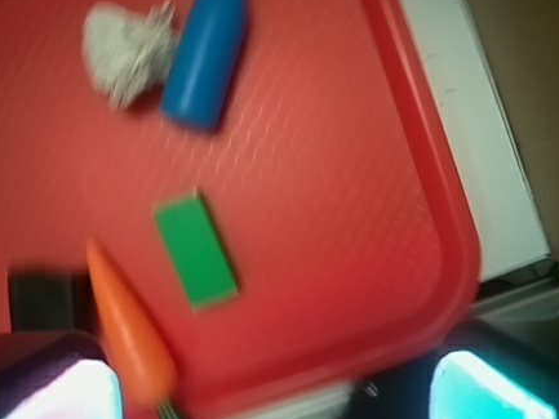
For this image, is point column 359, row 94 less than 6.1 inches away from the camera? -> No
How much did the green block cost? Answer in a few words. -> I can't tell from the photo.
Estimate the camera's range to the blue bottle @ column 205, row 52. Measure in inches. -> 9.4 inches
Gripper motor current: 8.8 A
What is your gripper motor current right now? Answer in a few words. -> It's 8.8 A.
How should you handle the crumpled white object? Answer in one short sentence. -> I should pinch it gently so that I don't squash or tear it.
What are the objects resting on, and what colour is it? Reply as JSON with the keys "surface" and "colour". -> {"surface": "tray", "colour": "red"}
